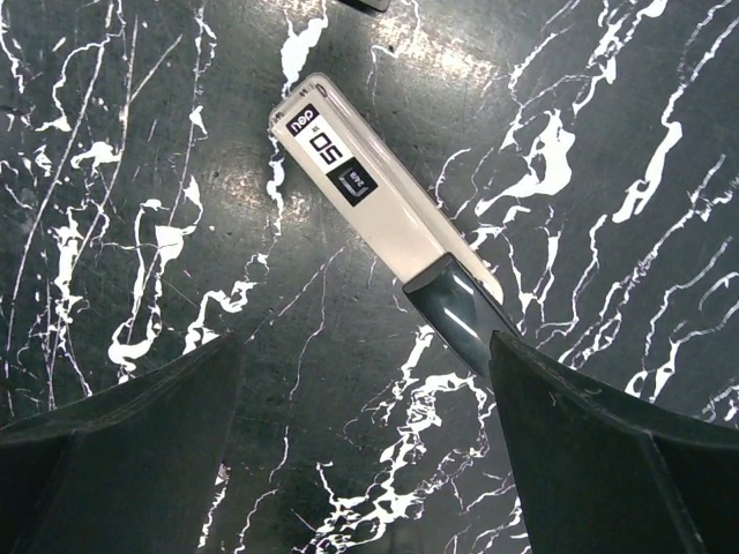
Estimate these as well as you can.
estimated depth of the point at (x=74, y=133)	20 cm
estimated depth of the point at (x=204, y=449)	11 cm
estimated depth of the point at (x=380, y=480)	32 cm
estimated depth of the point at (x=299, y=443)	29 cm
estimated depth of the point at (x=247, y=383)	27 cm
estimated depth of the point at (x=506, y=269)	24 cm
